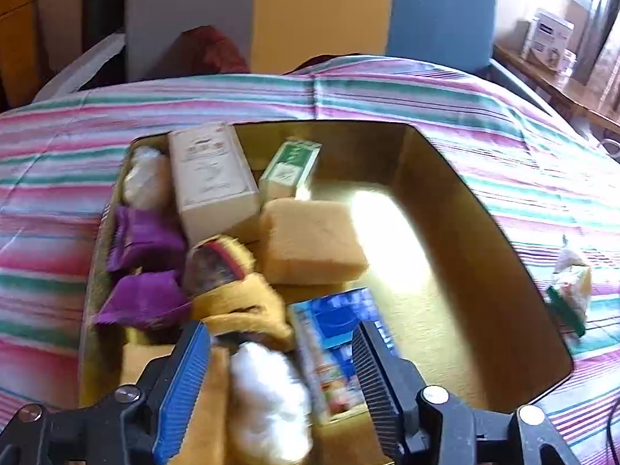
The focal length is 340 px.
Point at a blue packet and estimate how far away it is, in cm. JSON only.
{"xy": [332, 349], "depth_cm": 18.2}
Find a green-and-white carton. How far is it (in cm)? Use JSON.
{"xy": [290, 170], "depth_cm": 27.3}
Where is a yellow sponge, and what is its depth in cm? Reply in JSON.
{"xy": [310, 240], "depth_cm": 22.1}
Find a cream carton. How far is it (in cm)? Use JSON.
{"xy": [212, 182], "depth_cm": 23.1}
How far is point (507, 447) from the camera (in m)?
0.059
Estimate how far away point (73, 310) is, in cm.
22.1
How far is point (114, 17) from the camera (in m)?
0.797
